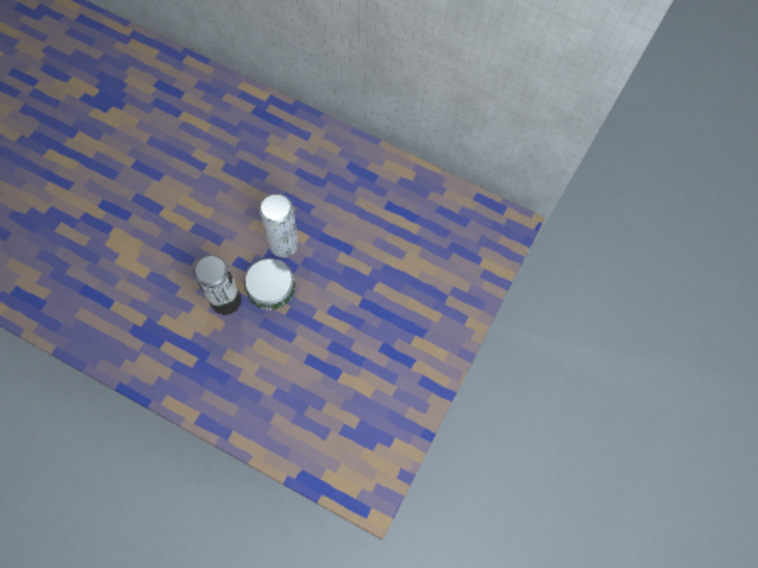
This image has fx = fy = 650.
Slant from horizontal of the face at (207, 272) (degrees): 1°
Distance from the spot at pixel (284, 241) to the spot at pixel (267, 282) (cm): 7.4 cm
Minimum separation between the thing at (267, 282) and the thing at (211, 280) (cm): 1.1 cm
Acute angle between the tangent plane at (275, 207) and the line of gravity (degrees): 90°
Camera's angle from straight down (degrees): 23°
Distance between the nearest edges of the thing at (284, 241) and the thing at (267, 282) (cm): 1.7 cm
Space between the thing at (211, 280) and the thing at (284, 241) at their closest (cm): 9.2 cm
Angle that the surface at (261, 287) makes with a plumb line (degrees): 90°
